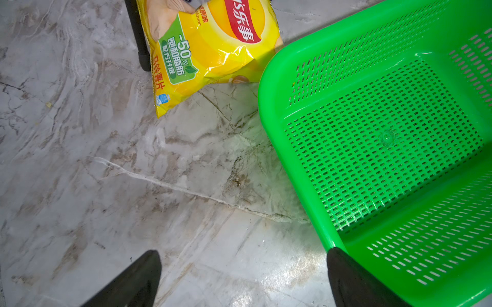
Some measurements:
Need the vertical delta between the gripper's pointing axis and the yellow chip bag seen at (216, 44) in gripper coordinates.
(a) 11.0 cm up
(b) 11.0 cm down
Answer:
a
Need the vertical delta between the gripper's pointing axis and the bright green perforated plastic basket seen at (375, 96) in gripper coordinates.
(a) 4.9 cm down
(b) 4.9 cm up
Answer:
b
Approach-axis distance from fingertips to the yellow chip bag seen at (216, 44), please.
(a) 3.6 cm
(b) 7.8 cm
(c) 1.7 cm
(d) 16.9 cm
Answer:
d
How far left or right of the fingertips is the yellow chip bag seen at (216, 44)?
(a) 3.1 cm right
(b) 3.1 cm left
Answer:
b
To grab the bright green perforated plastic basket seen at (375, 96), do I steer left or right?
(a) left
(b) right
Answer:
b
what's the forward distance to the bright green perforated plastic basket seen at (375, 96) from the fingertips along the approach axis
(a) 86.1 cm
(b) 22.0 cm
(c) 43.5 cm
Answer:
b
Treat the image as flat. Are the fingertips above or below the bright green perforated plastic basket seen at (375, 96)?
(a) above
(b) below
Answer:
b
